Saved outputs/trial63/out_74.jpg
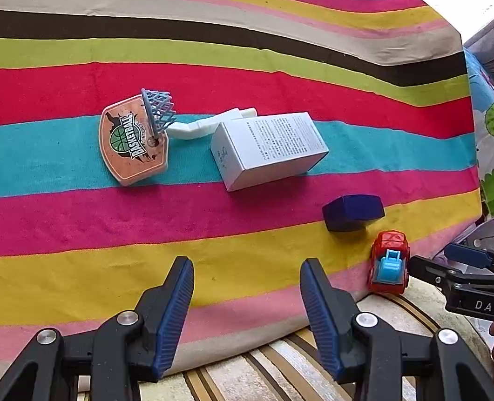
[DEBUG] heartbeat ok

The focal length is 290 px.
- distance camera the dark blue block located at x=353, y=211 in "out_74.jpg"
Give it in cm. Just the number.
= 22.2
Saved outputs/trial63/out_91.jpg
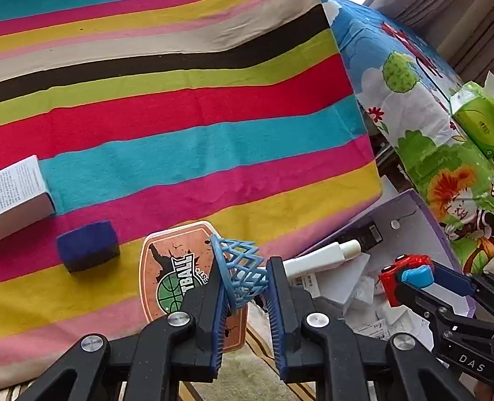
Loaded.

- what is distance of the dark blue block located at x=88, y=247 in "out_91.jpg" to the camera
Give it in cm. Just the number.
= 18.6
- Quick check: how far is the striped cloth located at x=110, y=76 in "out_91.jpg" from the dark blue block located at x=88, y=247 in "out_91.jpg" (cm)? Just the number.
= 23.7
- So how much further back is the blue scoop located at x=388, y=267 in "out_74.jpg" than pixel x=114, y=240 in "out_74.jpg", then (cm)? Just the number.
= 2.9
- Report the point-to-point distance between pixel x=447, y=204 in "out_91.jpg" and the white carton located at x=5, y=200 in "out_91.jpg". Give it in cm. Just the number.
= 64.3
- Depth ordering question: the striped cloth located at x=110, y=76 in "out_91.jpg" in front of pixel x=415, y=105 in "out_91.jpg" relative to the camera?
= yes
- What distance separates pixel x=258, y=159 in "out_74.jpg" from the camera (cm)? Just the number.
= 19.5
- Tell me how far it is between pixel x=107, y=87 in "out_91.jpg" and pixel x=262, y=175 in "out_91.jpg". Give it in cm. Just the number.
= 21.8
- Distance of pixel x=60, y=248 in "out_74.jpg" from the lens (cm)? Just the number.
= 15.4
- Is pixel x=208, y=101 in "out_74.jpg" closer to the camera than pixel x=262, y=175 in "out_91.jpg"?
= yes
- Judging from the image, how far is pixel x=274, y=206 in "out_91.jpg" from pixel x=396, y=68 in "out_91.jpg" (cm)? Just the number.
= 40.4
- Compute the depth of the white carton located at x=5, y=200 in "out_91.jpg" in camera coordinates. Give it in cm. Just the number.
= 16.5
